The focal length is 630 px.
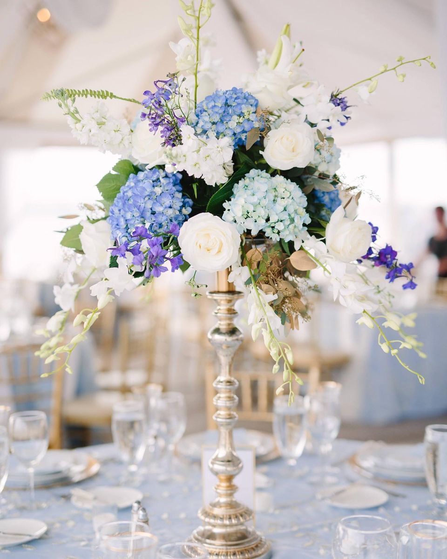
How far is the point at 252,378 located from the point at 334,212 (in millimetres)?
2264

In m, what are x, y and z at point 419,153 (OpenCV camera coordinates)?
(2.60, -1.67, 8.37)

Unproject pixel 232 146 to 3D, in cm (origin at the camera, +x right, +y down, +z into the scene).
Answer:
(2, -22, 107)

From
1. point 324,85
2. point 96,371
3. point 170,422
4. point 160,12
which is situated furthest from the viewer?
point 160,12

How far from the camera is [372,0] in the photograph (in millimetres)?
3441

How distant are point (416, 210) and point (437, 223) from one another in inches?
91.1

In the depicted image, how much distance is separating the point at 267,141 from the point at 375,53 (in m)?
2.89

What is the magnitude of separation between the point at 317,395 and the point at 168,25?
5.95 meters

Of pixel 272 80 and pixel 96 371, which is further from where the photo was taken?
pixel 96 371

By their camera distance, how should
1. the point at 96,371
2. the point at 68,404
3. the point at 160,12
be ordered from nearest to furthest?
the point at 68,404
the point at 96,371
the point at 160,12

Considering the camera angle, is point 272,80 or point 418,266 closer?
point 272,80

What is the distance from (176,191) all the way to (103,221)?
19 cm

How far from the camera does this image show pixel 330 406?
1.54 metres

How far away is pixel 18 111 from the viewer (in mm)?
6781

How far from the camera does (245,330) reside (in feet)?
15.7

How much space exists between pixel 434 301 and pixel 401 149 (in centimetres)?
402

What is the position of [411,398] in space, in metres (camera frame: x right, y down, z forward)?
(1.37, 0.87, 4.59)

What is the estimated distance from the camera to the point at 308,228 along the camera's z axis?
3.75ft

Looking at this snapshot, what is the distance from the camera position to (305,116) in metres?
1.12

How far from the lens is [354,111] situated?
6.46 metres

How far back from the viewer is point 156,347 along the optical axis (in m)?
5.55

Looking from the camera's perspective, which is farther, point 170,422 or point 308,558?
point 170,422

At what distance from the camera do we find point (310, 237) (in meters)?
1.10
